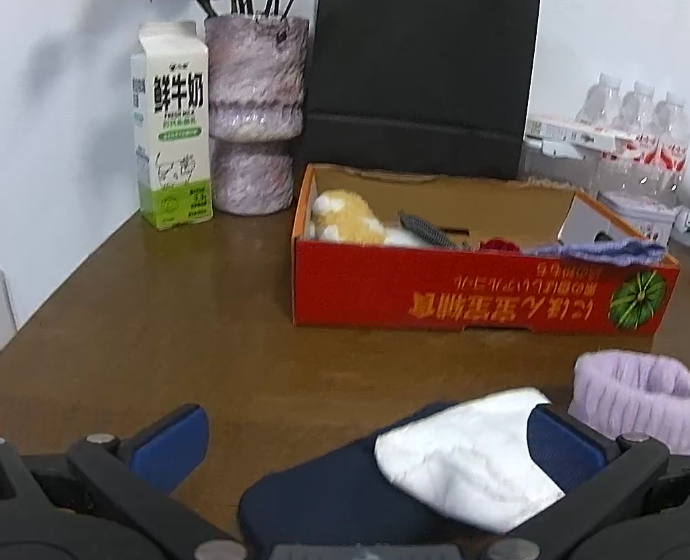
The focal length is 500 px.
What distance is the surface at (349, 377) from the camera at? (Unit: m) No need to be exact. Around 0.33 metres.
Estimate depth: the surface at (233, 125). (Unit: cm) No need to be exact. Depth: 53 centimetres.
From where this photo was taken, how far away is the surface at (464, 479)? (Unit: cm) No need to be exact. That's 19 centimetres.
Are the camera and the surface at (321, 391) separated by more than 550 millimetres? no
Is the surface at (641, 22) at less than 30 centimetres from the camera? no
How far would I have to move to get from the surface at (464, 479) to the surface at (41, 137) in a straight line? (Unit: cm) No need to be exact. About 76 centimetres.
